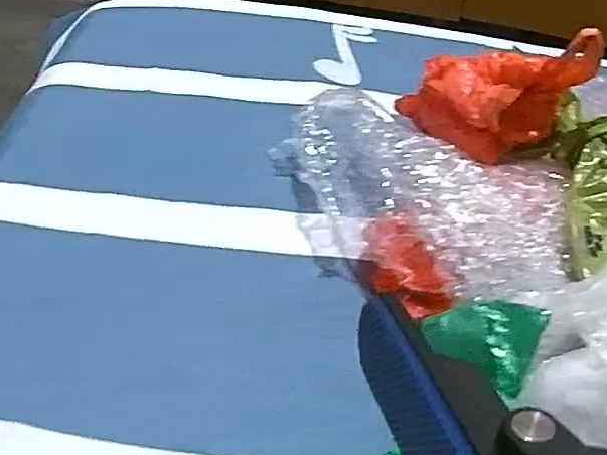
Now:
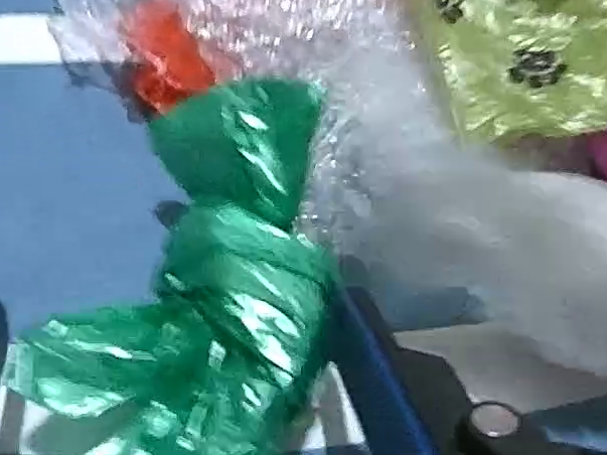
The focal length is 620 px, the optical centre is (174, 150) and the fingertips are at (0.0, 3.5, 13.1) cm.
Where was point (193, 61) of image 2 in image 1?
[430, 275]
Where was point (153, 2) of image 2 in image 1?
[400, 225]
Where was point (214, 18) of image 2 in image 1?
[449, 246]
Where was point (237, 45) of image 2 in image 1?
[463, 267]
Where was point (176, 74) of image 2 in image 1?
[418, 283]
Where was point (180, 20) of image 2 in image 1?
[424, 245]
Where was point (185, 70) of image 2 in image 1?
[425, 281]
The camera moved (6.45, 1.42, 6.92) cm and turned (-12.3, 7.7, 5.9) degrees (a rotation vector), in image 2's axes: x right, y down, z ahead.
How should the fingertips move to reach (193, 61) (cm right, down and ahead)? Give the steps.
In image 1: (430, 275)
Lens distortion: too large to triangulate
Estimated depth ≈ 17.3 cm
Right of the camera = (x − centre x) × depth / focal length = (193 − 174) × 17.3 / 620 = 0.5 cm
Down from the camera = (y − centre y) × depth / focal length = (61 − 150) × 17.3 / 620 = -2.5 cm
From the fingertips = (right, down, depth) − fingertips = (0.5, -2.5, 17.3) − (0.0, 3.5, 13.1) = (0.5, -6.0, 4.2) cm
Between the fingers? no
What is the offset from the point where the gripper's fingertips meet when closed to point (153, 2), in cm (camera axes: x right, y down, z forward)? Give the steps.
In image 1: (400, 225)
Lens distortion: too large to triangulate
Estimated depth ≈ 18.2 cm
Right of the camera = (x − centre x) × depth / focal length = (153 − 174) × 18.2 / 620 = -0.6 cm
Down from the camera = (y − centre y) × depth / focal length = (2 − 150) × 18.2 / 620 = -4.3 cm
From the fingertips = (right, down, depth) − fingertips = (-0.6, -4.3, 18.2) − (0.0, 3.5, 13.1) = (-0.6, -7.8, 5.1) cm
Between the fingers? no
